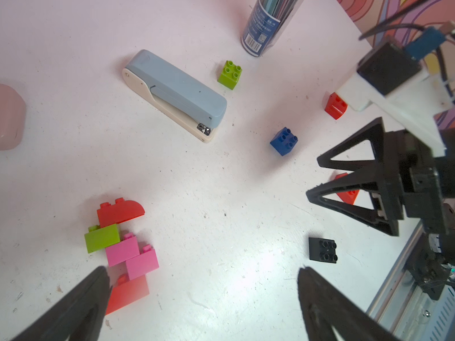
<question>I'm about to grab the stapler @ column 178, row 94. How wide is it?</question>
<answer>6.4 cm wide.</answer>
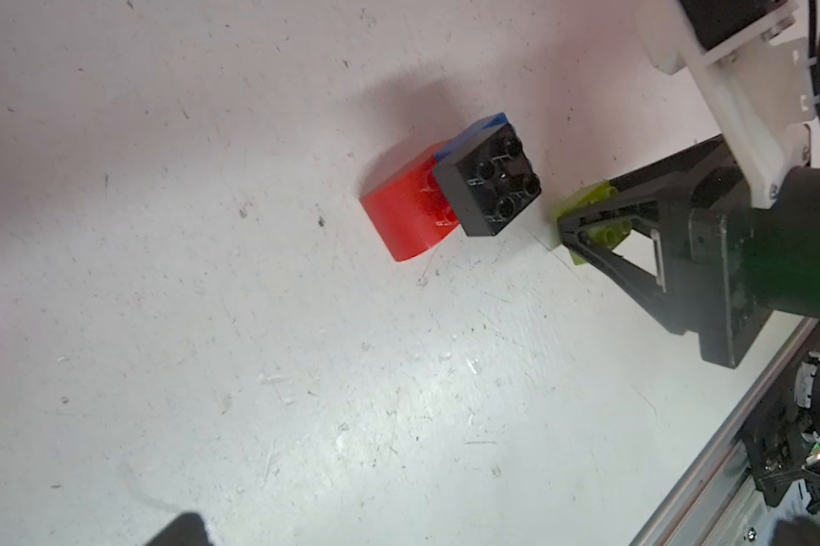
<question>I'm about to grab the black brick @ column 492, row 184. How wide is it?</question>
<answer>3.7 cm wide.</answer>
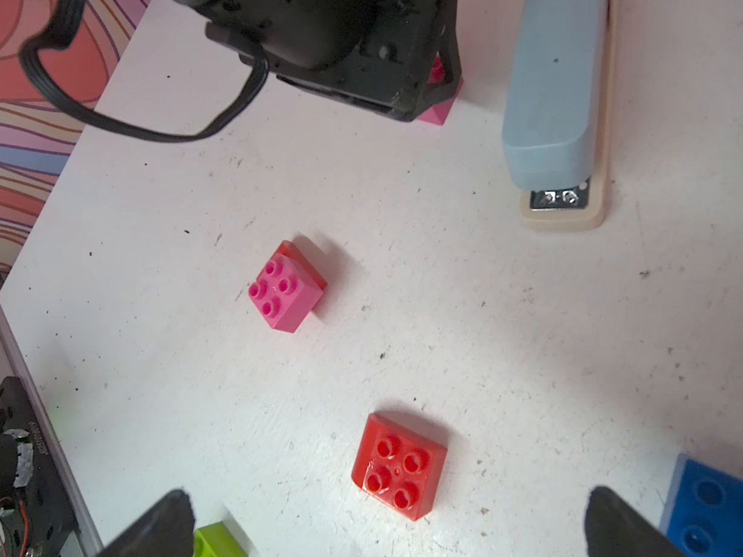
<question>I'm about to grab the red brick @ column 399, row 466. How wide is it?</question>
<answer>4.5 cm wide.</answer>
